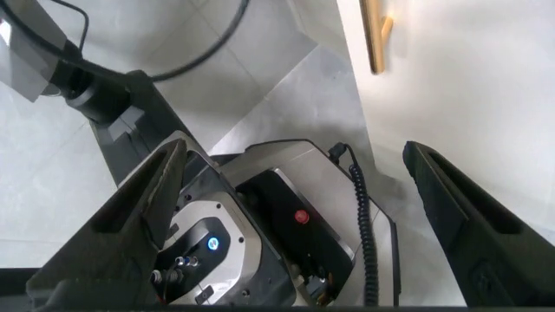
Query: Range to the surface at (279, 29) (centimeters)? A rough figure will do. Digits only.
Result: 80
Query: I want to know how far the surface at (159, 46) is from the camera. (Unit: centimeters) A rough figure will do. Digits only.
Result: 66
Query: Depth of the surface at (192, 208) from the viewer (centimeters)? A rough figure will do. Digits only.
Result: 41
